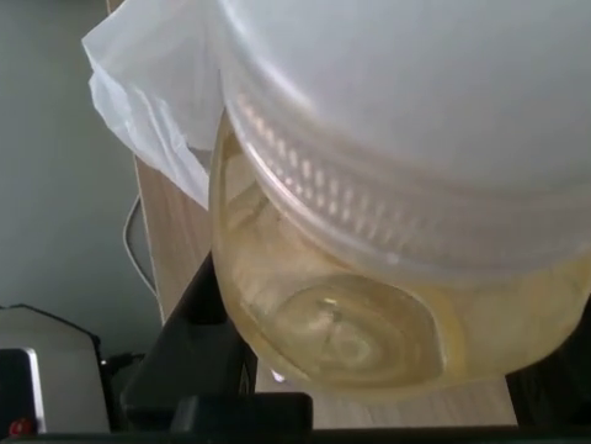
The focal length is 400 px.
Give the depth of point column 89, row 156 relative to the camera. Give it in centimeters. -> 124.5 centimeters.
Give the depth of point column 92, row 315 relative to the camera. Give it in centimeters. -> It's 97.4 centimeters away.
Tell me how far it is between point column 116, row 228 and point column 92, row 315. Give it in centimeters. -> Somewhere around 24.9 centimeters.
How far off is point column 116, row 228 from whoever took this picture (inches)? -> I'd say 44.3 inches.
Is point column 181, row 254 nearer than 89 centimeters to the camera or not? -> Yep
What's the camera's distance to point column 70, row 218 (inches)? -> 43.7 inches.
